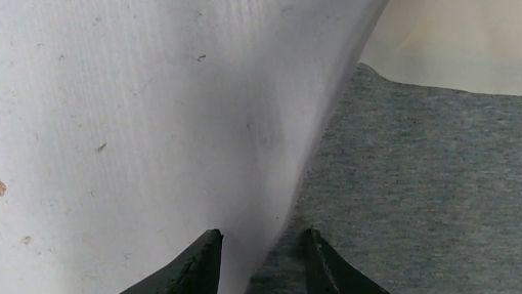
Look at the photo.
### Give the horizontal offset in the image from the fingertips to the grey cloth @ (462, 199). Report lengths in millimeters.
Right 72mm

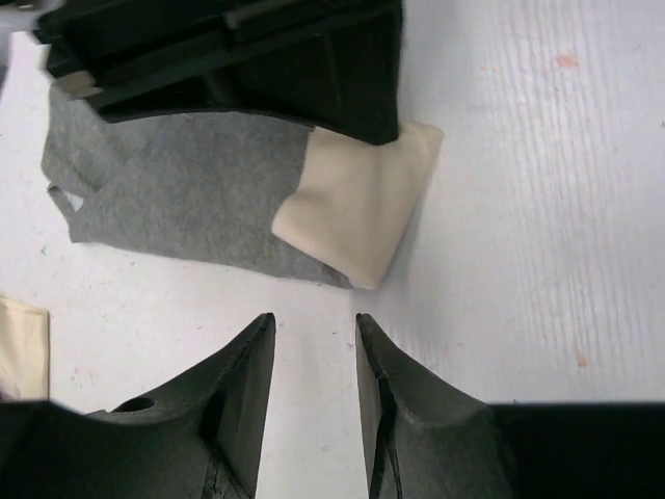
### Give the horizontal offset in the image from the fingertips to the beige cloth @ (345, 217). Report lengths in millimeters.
Right 11mm

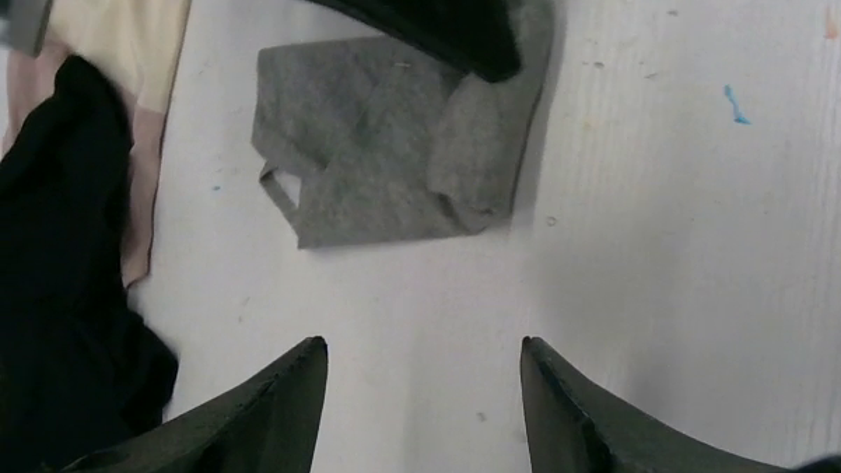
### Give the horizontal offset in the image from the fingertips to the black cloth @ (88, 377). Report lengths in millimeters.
Left 228mm

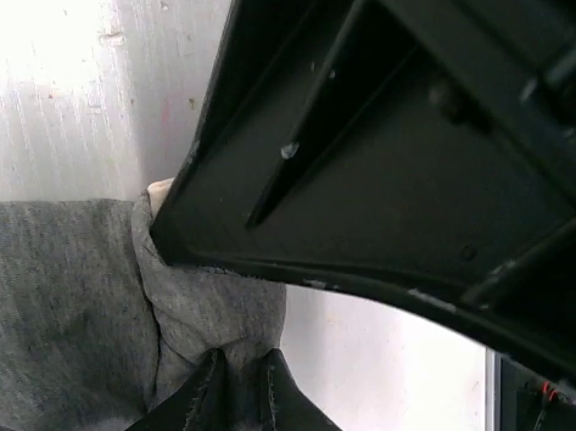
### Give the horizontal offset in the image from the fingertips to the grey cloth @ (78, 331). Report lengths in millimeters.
Left 46mm

